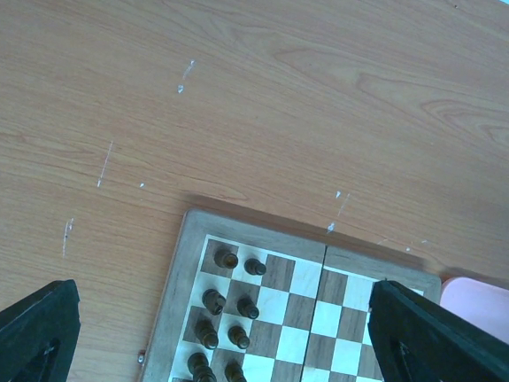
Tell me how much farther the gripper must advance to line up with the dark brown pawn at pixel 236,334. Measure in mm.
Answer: It's 146 millimeters.
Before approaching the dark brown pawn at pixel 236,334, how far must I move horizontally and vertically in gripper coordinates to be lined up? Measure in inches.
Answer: It's 0.4 inches to the right and 7.2 inches down in the gripper's frame.
